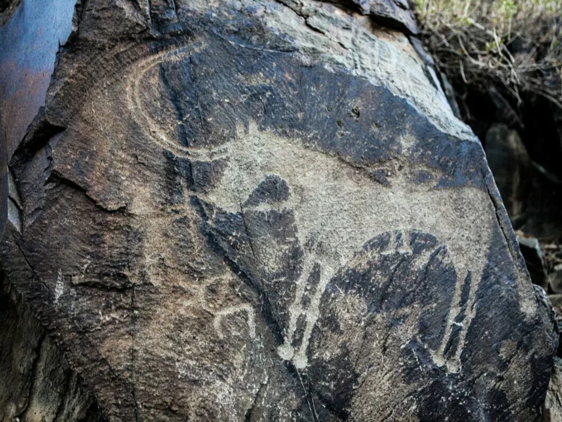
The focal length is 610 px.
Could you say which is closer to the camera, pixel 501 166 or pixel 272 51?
pixel 272 51

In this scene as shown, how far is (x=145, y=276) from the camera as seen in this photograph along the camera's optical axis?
2.07m

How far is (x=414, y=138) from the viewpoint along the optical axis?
235 cm

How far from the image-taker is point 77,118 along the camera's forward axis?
208 centimetres

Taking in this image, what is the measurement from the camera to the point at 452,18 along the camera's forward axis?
151 inches

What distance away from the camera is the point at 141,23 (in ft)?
7.07

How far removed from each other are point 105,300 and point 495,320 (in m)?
1.42

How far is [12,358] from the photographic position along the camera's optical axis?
2.49 metres

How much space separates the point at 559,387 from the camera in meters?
2.43

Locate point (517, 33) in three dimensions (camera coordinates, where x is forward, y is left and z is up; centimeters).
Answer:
(383, -149, 112)

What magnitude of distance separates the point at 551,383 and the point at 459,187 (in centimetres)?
89

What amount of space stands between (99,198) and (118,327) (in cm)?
44

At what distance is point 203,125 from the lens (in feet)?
7.13

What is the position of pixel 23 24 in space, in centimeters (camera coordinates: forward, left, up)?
(243, 102, 74)

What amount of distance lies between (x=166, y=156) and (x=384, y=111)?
0.85 meters

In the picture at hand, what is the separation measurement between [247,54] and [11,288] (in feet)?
4.52

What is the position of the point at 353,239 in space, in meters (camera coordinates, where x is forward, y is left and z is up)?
(2.20, -0.26, -0.10)

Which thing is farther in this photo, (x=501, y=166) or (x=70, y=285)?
(x=501, y=166)

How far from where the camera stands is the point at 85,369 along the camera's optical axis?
6.69 feet

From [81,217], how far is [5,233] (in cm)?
25
